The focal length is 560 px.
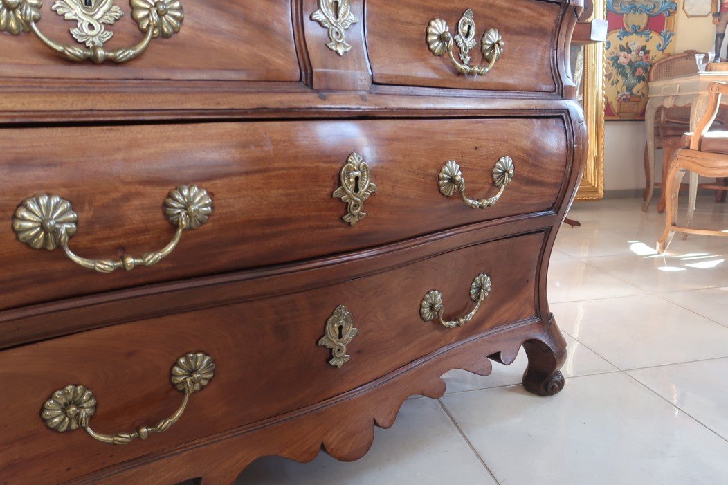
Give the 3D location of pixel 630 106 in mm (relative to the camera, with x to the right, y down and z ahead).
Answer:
(1976, -1009, 4092)

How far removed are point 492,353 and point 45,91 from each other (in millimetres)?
961

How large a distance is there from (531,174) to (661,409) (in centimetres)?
69

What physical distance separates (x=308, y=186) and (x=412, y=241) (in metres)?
0.24

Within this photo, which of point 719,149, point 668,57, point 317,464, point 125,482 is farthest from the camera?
point 668,57

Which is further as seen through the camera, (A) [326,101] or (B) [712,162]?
(B) [712,162]

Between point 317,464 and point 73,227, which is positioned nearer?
point 73,227

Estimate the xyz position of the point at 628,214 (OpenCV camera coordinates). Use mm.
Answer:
(1784, -187, 3716)

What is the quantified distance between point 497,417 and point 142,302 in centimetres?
89

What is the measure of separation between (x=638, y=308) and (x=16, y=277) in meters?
1.94

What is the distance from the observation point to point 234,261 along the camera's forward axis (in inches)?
29.5

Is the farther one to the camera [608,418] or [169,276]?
[608,418]

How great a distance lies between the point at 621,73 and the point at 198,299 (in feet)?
13.5

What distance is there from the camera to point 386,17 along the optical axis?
0.85m

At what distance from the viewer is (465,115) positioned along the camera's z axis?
96 centimetres

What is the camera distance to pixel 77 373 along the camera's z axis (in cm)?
69

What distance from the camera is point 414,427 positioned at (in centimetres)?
124

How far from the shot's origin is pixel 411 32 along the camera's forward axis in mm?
884

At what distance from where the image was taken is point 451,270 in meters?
1.05

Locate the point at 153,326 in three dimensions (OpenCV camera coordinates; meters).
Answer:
(-0.27, 0.11, 0.73)

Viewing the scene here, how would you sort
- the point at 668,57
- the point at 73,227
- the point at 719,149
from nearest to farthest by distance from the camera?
1. the point at 73,227
2. the point at 719,149
3. the point at 668,57

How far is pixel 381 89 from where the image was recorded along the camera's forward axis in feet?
2.81

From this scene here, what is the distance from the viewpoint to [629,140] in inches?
166
